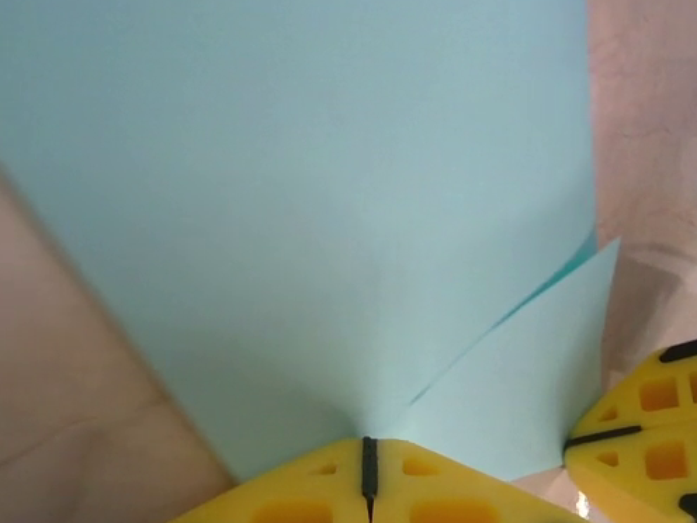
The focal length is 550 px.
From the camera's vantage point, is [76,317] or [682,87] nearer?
[76,317]

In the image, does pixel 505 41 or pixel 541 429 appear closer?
pixel 505 41

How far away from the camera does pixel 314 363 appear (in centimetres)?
8.3

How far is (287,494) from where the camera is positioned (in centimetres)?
7.1

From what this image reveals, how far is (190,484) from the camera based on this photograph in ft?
0.240

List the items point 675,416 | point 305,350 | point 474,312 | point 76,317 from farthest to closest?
point 675,416, point 474,312, point 305,350, point 76,317

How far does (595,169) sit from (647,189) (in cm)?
3.5

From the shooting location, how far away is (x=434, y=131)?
0.088 m

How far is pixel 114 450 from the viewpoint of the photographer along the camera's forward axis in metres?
0.065

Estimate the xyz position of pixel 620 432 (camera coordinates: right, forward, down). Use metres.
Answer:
(0.073, 0.145, 0.046)

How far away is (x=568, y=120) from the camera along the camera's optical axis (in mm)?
115

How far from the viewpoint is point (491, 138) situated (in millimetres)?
98

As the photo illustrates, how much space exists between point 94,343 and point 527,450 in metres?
0.116

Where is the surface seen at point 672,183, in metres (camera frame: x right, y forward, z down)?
(0.099, 0.165, -0.024)

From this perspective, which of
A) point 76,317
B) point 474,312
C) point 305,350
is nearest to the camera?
point 76,317

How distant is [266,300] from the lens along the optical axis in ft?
0.243

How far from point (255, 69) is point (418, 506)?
57 mm

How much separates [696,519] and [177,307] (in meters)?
0.121

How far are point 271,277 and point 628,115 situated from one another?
0.349 feet

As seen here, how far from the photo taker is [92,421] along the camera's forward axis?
0.062m

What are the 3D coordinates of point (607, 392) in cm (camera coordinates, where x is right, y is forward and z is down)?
(7.6, 15.8, 3.8)

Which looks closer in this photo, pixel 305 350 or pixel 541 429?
pixel 305 350

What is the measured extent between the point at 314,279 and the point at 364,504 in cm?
3.0
